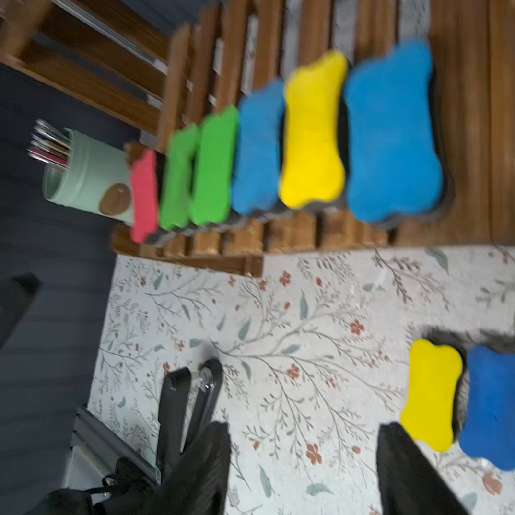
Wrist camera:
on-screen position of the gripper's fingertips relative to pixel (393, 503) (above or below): above
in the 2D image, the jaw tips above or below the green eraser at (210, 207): below
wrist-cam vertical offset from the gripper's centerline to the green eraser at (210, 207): up 22 mm
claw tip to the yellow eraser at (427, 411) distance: 185 mm
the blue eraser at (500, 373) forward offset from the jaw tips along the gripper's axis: 101 mm
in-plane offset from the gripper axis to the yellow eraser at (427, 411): right 91 mm and down 120 mm
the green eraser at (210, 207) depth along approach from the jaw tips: 131 mm
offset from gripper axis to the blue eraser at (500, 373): right 131 mm and down 77 mm
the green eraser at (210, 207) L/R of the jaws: left
